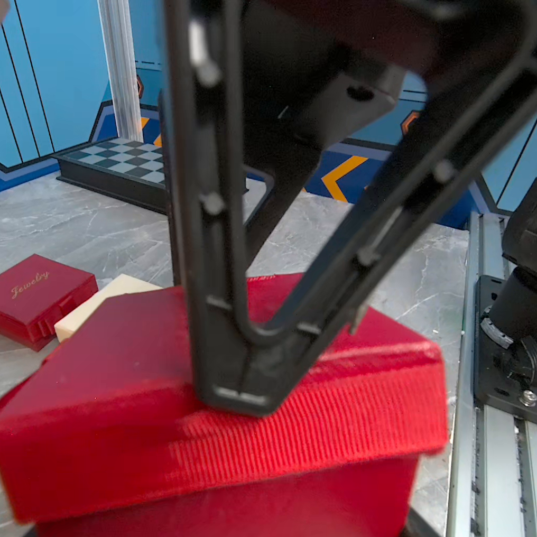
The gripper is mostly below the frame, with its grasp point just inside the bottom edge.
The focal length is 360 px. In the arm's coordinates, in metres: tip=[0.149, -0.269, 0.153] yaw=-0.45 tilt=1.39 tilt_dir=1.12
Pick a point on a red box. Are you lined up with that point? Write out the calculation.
Red box: pixel (18, 304)
Spot straight below the gripper: (232, 511)
Gap right in the picture ≈ -0.191 m
Gap up in the picture ≈ 0.215 m
Picture right, in the arm's axes = (cos(yaw), sin(yaw)) = (cos(-0.45), sin(-0.45)) = (0.900, -0.435)
Picture up, in the arm's axes = (-sin(yaw), cos(yaw)) = (0.435, 0.900)
Move = gap right × picture right + gap up × picture up = -0.191 × (0.900, -0.435) + 0.215 × (0.435, 0.900) = (-0.078, 0.277) m
Target = tip + move = (0.149, -0.269) + (-0.078, 0.277) = (0.071, 0.008) m
Length of the move = √((-0.078)² + 0.277²) = 0.288 m
Lined up (within 0.02 m)? 0.288 ≥ 0.02, so no
